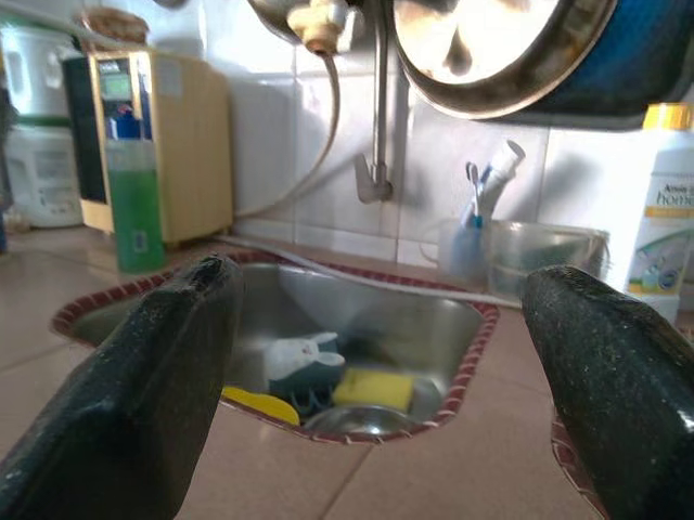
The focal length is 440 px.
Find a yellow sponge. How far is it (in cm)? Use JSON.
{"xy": [362, 387], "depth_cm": 58.0}
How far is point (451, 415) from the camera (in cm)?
31.3
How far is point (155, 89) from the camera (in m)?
0.601
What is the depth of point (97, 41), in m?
0.652
